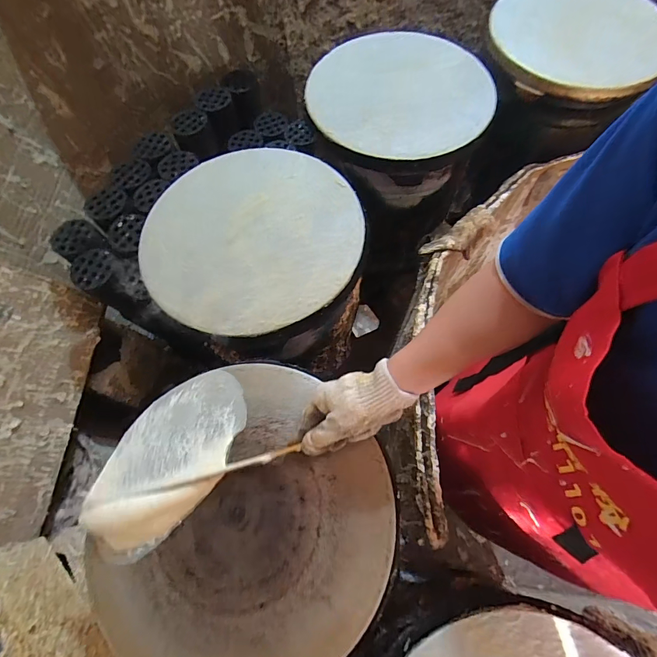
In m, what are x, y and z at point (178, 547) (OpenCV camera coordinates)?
(-0.183, 0.268, 0.458)

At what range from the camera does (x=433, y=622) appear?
1.423 ft

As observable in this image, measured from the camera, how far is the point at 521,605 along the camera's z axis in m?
0.43

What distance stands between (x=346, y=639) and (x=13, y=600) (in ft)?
1.55

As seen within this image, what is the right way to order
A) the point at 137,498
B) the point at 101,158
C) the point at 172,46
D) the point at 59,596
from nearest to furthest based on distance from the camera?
the point at 137,498
the point at 59,596
the point at 172,46
the point at 101,158

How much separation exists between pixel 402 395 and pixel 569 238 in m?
0.21

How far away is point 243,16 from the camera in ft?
3.33

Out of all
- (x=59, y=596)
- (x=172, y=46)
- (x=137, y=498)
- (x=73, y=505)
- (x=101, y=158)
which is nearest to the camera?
(x=137, y=498)

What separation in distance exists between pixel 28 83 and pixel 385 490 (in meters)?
1.45

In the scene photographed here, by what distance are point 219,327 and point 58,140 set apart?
1115 millimetres

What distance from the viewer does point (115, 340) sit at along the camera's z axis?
1.07m

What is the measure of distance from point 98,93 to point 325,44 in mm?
787

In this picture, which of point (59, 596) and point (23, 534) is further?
point (23, 534)

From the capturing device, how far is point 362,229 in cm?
63.0

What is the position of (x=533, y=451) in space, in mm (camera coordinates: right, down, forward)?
(226, 136, 403)

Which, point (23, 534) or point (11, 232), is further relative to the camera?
point (11, 232)

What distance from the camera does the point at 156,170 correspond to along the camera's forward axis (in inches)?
36.47

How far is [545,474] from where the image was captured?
390mm

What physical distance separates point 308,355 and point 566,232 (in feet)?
1.81

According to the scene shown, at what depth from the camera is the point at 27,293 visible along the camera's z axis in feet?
2.90

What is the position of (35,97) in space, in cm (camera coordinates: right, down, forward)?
(-87.1, -68.8, 110.1)

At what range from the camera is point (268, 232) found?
2.061 feet

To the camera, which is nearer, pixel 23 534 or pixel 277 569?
pixel 277 569
